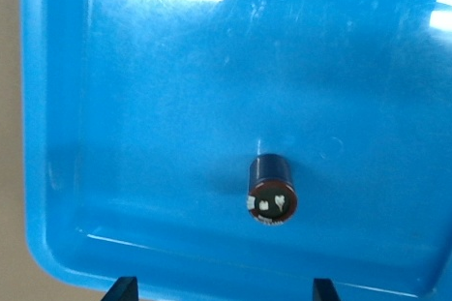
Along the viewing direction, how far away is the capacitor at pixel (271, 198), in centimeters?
It's 22.2 cm away.
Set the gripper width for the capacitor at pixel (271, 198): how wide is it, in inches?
My estimate is 1.0 in.
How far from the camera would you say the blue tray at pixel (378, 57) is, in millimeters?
Somewhere near 236 mm.
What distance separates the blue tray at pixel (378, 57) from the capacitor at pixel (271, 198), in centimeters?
I get 11.2 cm.
